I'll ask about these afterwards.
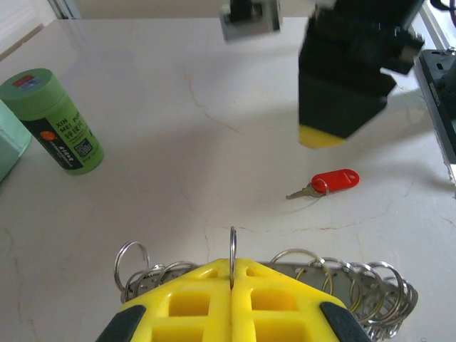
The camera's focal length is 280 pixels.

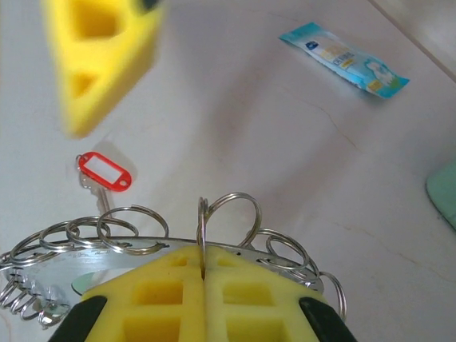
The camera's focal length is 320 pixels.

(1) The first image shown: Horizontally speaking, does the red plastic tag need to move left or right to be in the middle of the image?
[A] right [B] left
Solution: [B] left
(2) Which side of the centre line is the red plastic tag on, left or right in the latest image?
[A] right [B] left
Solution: [B] left
